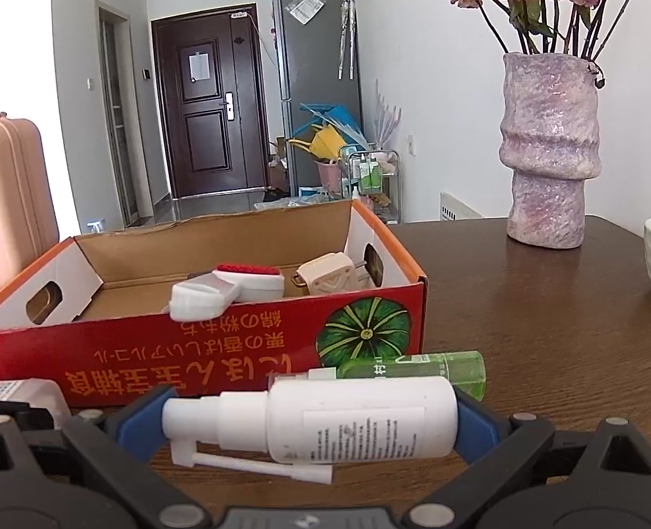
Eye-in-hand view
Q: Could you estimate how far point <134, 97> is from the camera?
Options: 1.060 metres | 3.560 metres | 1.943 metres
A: 3.560 metres
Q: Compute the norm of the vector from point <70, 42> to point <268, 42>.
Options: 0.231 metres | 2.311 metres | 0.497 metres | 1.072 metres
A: 2.311 metres
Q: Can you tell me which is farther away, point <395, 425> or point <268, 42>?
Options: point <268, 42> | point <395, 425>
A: point <268, 42>
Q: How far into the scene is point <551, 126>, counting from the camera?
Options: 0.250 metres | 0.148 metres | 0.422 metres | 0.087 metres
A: 0.422 metres
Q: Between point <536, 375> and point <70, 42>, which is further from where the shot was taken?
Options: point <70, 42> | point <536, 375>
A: point <70, 42>
